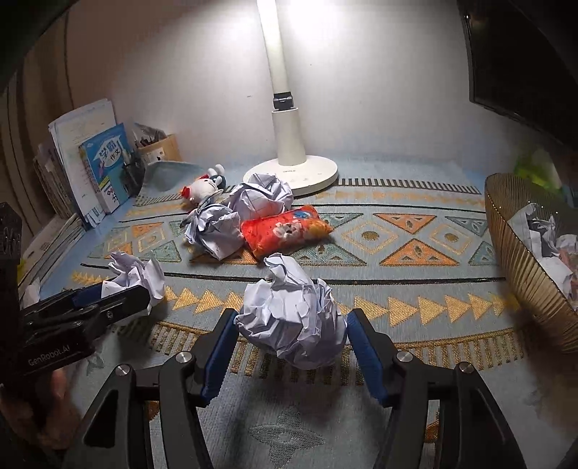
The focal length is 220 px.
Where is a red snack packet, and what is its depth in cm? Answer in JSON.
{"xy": [267, 235], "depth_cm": 20.8}
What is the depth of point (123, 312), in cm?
11.8
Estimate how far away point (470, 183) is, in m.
0.30
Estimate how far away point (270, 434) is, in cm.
10.2
